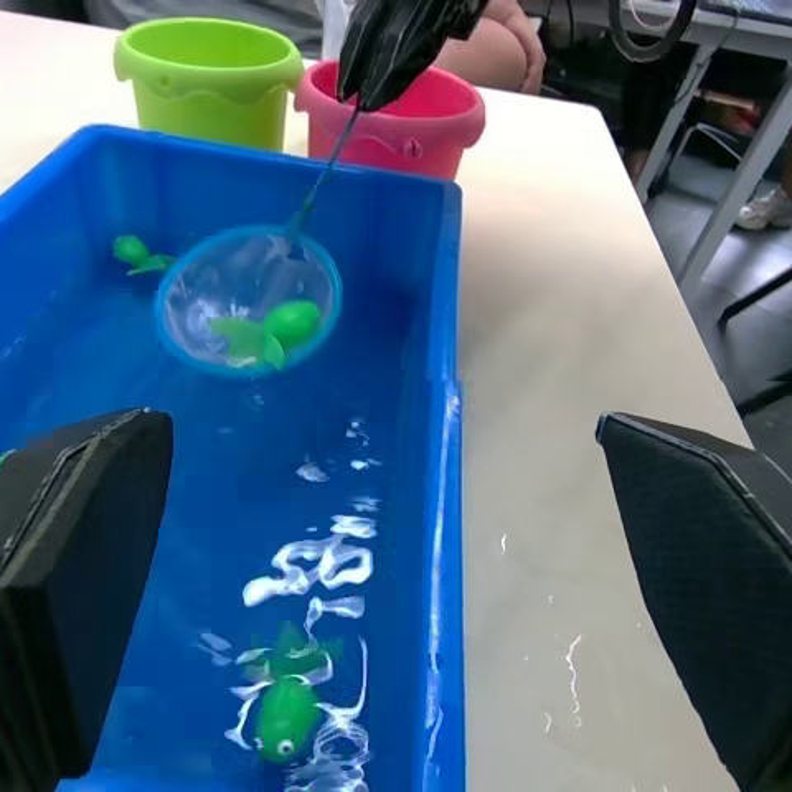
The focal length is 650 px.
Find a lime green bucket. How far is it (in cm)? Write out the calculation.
Position in the image: (210, 78)
Opposite edges: (114, 63), (287, 91)
Size in the image = sqrt((287 - 114)^2 + (91 - 63)^2) = 175 px
True size: about 9.9 cm
Distance from the camera = focal length * true size / size in the image = 650 * 9.9 / 175 = 36.8 cm
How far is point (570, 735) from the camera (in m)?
0.203
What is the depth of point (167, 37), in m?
0.428
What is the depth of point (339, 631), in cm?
21.2
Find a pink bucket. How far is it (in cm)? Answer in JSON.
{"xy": [423, 132], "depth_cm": 36.1}
